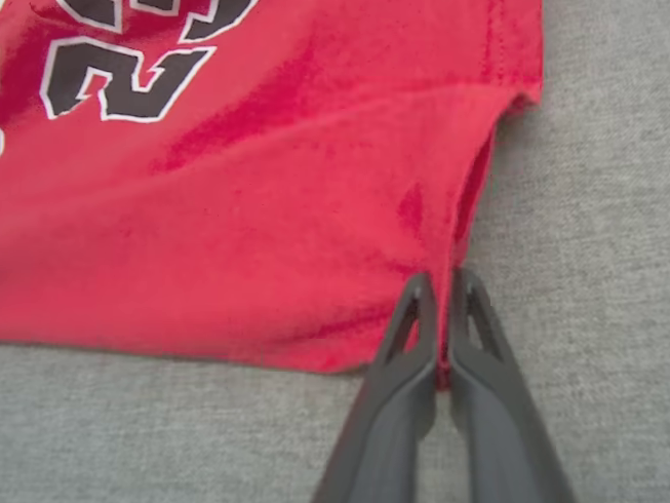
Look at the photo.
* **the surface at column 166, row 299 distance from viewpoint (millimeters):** 147
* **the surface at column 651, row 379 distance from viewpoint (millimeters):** 92
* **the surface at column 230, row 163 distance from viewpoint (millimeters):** 155
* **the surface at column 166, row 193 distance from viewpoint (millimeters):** 160
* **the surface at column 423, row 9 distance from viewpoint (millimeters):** 157
